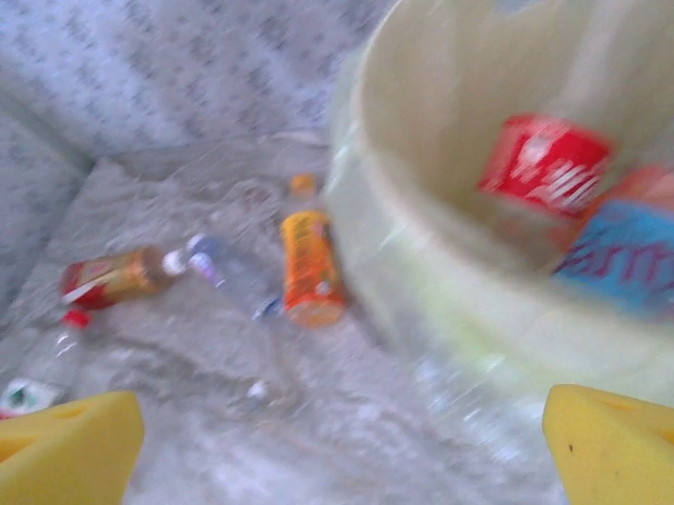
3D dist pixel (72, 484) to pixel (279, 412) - 39 centimeters
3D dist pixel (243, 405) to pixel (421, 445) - 20 centimeters
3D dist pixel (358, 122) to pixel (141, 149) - 76 centimeters
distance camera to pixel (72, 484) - 7 centimeters
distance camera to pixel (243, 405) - 46 centimeters
